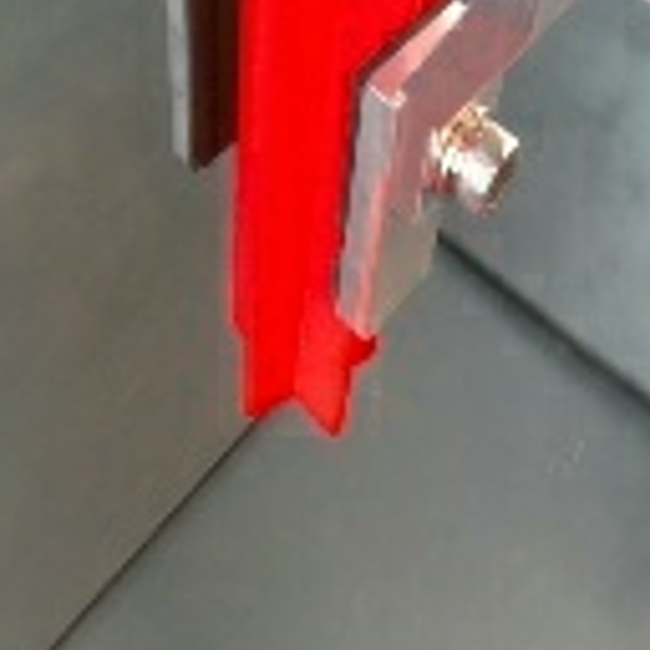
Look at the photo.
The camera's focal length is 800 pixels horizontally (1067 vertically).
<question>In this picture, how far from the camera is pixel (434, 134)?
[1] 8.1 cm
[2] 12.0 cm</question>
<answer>2</answer>
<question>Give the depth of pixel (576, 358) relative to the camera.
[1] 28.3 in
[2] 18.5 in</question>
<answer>2</answer>
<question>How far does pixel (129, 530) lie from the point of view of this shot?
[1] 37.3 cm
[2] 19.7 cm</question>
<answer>1</answer>
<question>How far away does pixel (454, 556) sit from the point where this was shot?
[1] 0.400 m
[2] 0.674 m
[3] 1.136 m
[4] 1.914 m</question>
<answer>1</answer>
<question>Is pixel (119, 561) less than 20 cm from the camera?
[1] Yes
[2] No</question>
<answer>2</answer>
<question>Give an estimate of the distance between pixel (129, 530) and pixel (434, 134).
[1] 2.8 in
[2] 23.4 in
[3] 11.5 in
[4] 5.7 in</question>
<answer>3</answer>
